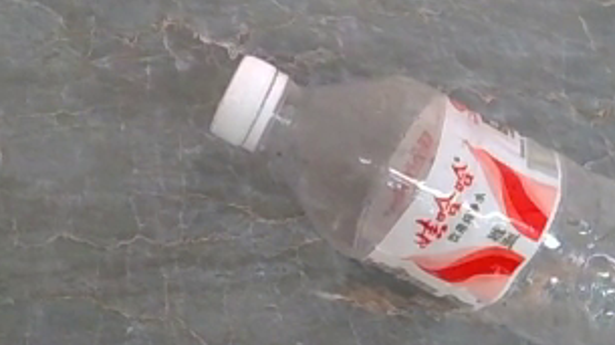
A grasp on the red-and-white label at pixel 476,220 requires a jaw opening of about 47 mm.
